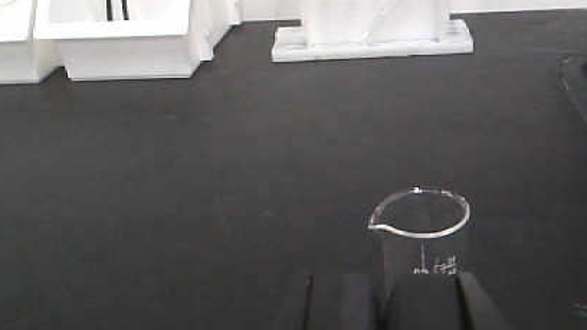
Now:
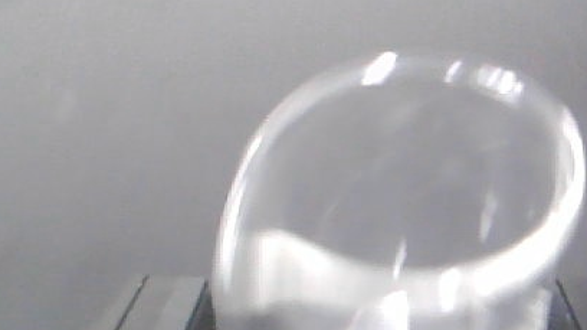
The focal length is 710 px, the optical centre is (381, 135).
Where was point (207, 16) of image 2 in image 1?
[324, 179]
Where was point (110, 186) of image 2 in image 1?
[295, 240]
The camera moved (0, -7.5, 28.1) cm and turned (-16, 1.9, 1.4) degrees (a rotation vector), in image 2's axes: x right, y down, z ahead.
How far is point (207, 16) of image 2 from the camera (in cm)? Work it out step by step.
Match in image 1: (324, 179)
Lens distortion: small
Corrected for the turn = (324, 179) rotated by (16, -1.9, -1.4) degrees = (297, -20)
Disparity in x = 297 − 207 = 90 px
Pixels from centre = 297 − 381 = -84 px
Depth = (focal length × move right − pixels from centre × move ahead) / disparity = (710 × 0 − (-84) × 28.1) / 90 = (0 − (-2360.4)) / 90 = 2360.4 / 90 = 26.2 cm
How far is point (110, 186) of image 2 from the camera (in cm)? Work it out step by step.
Match in image 1: (295, 240)
Lens distortion: small
Corrected for the turn = (295, 240) rotated by (16, -1.9, -1.4) degrees = (271, 43)
Disparity in x = 271 − 110 = 161 px
Pixels from centre = 271 − 381 = -110 px
Depth = (focal length × move right − pixels from centre × move ahead) / disparity = (710 × 0 − (-110) × 28.1) / 161 = (0 − (-3091)) / 161 = 3091 / 161 = 19.2 cm
